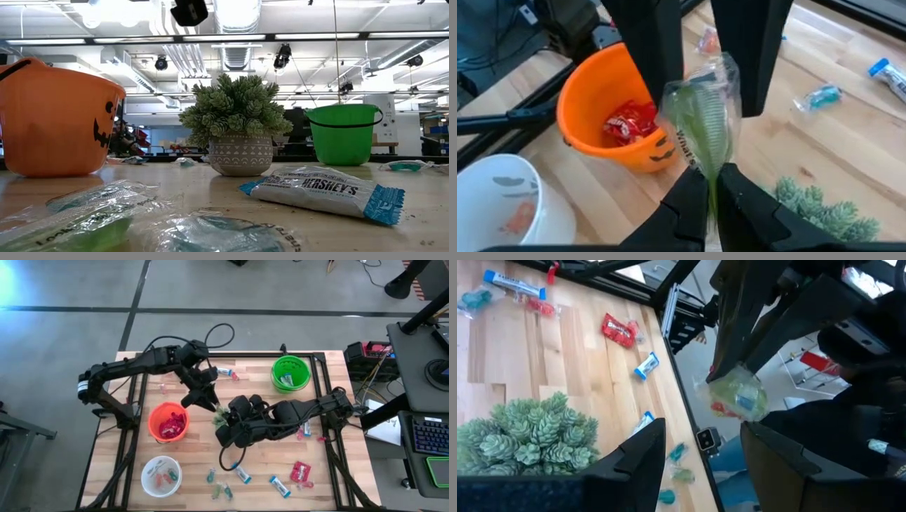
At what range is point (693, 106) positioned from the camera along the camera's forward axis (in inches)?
4.20

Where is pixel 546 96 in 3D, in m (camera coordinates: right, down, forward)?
(-0.247, -0.053, 0.584)

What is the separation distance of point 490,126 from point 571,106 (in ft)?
0.55

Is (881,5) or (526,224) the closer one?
(526,224)

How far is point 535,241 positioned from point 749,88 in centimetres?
31.9

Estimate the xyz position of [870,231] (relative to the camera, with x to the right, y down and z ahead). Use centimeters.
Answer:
(16.8, 9.3, 27.6)

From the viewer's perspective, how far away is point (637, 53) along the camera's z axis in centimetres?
11.7

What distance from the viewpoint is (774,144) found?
0.45m

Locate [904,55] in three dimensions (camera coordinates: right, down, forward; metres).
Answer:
(0.342, -0.109, 0.474)

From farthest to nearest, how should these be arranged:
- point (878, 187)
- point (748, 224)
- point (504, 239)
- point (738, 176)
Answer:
point (504, 239) > point (878, 187) > point (738, 176) > point (748, 224)

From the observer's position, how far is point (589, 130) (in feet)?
1.43

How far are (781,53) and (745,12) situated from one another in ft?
1.37

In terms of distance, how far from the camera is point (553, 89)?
587 mm

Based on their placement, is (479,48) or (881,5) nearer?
(881,5)

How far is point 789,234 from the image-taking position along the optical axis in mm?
61

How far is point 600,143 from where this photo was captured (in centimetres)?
44.3

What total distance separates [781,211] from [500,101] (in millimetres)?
665

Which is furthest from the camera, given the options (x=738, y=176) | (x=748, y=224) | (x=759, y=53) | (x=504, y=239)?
(x=504, y=239)

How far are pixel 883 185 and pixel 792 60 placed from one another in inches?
9.24

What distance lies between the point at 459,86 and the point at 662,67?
166.3 centimetres

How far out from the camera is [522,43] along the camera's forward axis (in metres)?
1.83

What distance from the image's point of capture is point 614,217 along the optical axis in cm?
44.9

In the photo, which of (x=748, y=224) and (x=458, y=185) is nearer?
(x=748, y=224)
